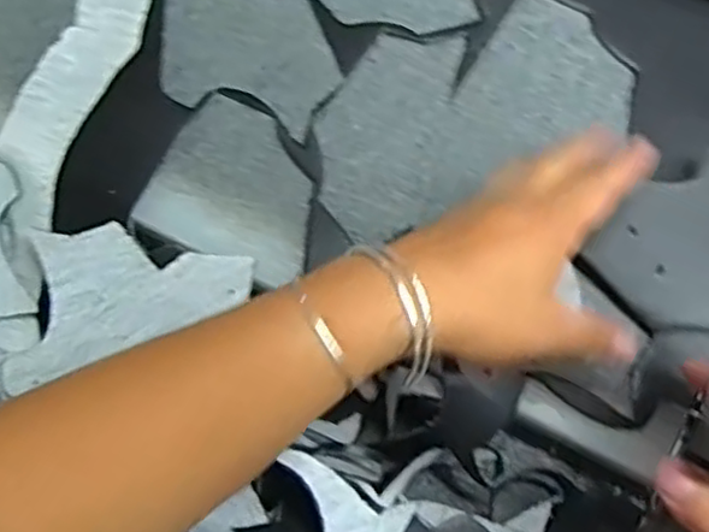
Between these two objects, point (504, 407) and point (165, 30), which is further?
point (165, 30)

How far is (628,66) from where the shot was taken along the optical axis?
0.467m

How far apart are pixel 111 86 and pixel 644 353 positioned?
34.1cm

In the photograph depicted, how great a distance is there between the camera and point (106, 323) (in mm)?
441

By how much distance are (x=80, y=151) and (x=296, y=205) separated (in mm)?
129

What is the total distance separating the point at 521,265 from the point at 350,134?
0.158 m

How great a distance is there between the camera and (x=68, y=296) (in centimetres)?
44.4

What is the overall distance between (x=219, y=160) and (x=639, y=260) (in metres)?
0.243

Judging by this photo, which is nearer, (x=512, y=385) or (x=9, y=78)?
(x=512, y=385)

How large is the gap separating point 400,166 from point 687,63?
194 millimetres

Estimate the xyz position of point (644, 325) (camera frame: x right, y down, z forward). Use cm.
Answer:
(15.9, 3.2, 42.7)

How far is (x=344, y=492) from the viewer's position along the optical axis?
0.388 m

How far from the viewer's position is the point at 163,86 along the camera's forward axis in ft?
1.539

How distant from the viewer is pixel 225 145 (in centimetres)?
46.6

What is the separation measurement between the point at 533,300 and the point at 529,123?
152mm

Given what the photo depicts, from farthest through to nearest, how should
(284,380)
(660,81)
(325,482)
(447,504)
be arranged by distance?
(660,81), (447,504), (325,482), (284,380)

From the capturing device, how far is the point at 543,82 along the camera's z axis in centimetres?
47.0

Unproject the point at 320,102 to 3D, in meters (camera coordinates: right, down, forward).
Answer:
(-0.019, -0.096, 0.468)

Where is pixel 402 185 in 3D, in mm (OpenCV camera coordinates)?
(28, -46, 454)

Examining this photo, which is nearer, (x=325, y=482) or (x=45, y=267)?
(x=325, y=482)

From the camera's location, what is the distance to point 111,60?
0.476 metres

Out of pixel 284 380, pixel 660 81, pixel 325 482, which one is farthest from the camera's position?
pixel 660 81

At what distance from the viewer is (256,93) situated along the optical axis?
1.534 feet
